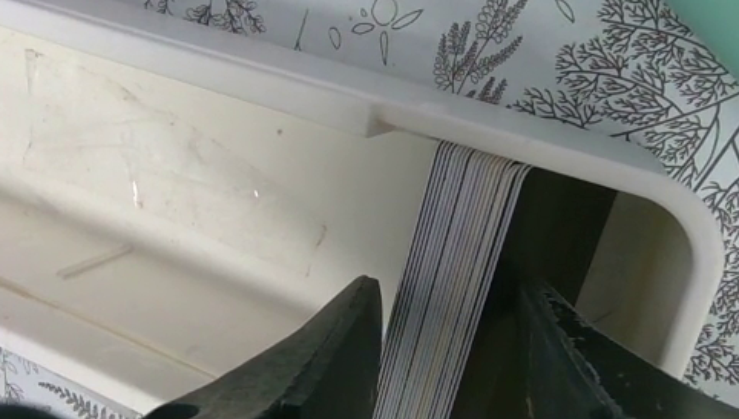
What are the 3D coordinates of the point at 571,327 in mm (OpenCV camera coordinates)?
(33, 19, 105)

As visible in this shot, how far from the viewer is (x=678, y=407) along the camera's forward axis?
7.2 cm

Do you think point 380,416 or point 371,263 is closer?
point 380,416

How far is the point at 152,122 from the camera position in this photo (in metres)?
0.23

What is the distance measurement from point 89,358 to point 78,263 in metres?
0.06

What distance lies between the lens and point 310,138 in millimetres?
207

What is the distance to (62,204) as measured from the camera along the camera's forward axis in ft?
0.85

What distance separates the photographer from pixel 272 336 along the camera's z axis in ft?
0.67

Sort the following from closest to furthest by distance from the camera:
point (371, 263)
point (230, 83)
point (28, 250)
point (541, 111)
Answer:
point (230, 83)
point (541, 111)
point (371, 263)
point (28, 250)

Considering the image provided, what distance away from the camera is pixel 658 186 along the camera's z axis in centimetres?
11.2

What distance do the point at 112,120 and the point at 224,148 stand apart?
0.05 m

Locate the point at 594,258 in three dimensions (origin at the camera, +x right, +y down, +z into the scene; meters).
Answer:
(0.061, 0.013, 0.175)

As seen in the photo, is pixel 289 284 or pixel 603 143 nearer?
pixel 603 143

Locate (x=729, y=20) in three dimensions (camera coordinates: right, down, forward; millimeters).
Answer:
(74, -39, 128)

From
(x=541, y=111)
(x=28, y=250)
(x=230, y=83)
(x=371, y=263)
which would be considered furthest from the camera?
(x=28, y=250)

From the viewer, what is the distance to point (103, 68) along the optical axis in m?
0.23

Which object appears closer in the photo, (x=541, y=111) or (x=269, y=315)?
(x=541, y=111)

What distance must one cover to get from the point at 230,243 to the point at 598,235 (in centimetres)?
12.0

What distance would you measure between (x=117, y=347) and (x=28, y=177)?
106 mm

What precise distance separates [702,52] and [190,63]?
12.0cm

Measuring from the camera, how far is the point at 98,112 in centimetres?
24.0

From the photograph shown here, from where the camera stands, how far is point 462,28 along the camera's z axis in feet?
0.59

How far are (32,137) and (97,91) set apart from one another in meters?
0.04
